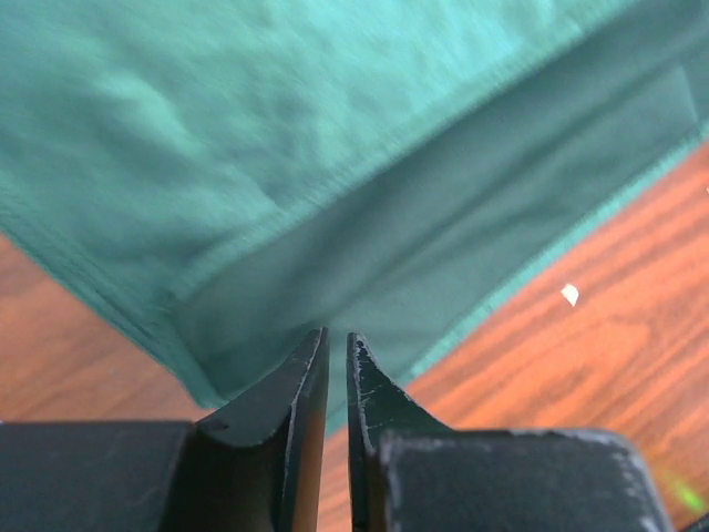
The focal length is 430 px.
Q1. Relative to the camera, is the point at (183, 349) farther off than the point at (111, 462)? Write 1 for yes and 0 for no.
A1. 1

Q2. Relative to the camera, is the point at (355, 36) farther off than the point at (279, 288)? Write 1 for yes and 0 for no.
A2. 0

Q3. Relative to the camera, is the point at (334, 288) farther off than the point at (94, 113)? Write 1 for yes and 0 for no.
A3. 1

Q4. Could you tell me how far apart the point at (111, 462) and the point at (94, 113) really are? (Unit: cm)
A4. 13.8 centimeters

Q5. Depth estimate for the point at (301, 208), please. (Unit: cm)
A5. 16.2 centimeters

